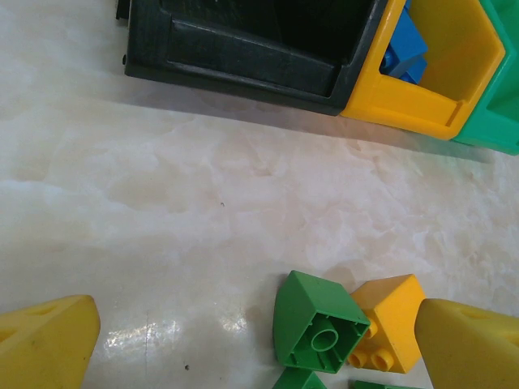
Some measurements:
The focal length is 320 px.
**Suppose the image is mirrored across its vertical midline. Is the yellow brick at column 390, row 301 then right or left of centre? Answer in JSON.**
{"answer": "left"}

**If the yellow brick at column 390, row 301 were pushed directly toward the centre of the photo, which way would it move in the image, right or left? Answer in JSON.**
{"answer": "left"}

